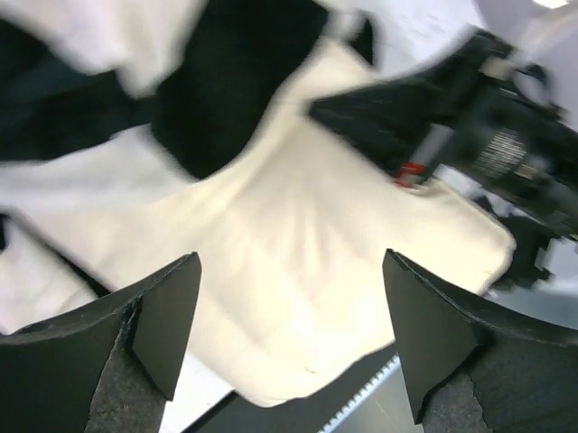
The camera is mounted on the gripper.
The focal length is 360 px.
Query: What's the distance to the surface at (358, 141) from the camera position? Reply in plain English.
Result: Along the camera's viewing axis, the surface at (358, 141) is 9.5 inches out.
Query: Can you tell if the surface at (450, 26) is closer to the camera than the surface at (113, 308)?
Result: no
Query: Which object has the greater depth, the surface at (403, 311) or the surface at (149, 300)? Reply in plain English.
Result: Of the surface at (403, 311) and the surface at (149, 300), the one sitting further away is the surface at (403, 311).
Query: How far away from the viewer does the surface at (439, 133) sit? Reply in plain English.
Result: In camera coordinates, the surface at (439, 133) has a depth of 8.1 inches.
Query: Tell me the distance from the viewpoint to the surface at (396, 379). Reply in plain English.
Result: The distance between the lens and the surface at (396, 379) is 19.7 inches.
Query: Between the surface at (113, 308) and the surface at (149, 300), how far is it? Reply in plain English.
Result: The actual distance between the surface at (149, 300) and the surface at (113, 308) is close to 0.4 inches.
